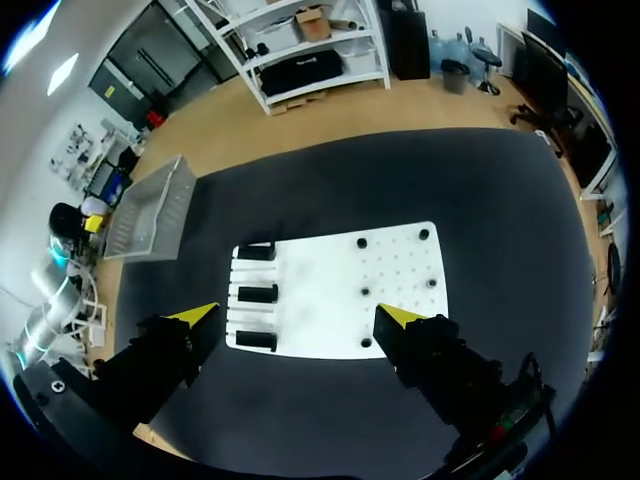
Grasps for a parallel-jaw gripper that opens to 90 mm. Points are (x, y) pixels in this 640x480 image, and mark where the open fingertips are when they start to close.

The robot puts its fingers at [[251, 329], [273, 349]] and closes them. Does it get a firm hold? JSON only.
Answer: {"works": false, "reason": "too_narrow"}

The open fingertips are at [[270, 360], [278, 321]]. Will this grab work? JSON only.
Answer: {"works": true}

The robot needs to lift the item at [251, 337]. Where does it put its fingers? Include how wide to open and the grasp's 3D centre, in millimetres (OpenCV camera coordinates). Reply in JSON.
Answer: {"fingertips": [[259, 353], [261, 323]], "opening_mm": 42, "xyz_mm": [-60, 140, 251]}

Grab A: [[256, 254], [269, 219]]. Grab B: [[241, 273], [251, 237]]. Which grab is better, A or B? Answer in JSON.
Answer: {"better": "B", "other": "finger_hits_object"}

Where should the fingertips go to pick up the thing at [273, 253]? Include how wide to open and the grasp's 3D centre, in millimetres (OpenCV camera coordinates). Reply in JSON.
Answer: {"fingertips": [[259, 269], [261, 242]], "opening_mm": 41, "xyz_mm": [-66, 31, 300]}

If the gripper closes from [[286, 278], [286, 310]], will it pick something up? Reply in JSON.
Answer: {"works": false, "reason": "slips"}

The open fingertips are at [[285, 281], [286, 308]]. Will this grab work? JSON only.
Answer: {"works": false, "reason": "slips"}

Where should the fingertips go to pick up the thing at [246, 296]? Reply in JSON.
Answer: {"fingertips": [[262, 280], [262, 311]]}

